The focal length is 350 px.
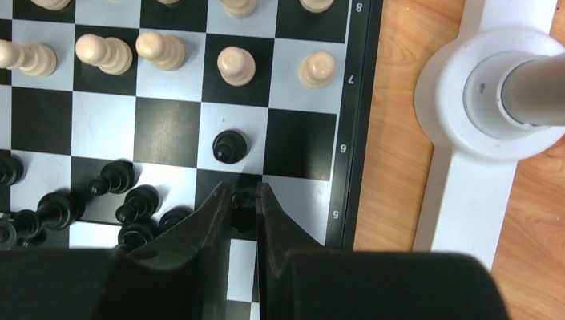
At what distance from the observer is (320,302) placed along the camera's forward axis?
3.1 centimetres

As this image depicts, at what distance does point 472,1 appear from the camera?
159 millimetres

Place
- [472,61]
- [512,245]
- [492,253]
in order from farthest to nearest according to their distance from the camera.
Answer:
1. [512,245]
2. [492,253]
3. [472,61]

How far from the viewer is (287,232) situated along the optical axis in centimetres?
9.0

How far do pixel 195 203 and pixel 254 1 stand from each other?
3.80 inches

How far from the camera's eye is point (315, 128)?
0.529ft

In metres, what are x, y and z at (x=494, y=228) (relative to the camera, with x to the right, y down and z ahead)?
(0.096, 0.031, 0.164)

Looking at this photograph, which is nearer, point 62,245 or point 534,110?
point 534,110

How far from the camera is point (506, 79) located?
131 mm

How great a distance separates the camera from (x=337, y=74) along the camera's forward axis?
6.20 inches

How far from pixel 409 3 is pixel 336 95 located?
0.198 ft

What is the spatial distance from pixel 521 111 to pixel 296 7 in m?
0.097

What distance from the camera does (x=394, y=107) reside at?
176 mm

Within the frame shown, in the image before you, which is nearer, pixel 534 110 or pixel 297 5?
pixel 534 110

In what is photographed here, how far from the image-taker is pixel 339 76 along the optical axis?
0.158 meters

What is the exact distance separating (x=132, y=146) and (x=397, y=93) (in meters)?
0.133

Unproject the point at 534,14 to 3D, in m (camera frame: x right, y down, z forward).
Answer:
(0.106, -0.061, 0.149)

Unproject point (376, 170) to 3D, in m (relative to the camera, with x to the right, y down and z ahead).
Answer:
(0.048, 0.005, 0.181)

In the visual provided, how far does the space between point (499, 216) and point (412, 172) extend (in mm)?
42

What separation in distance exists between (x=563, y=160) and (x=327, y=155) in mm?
120

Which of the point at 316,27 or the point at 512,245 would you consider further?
the point at 512,245

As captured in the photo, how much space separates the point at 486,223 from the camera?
164mm

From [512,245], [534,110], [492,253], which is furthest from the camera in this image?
[512,245]
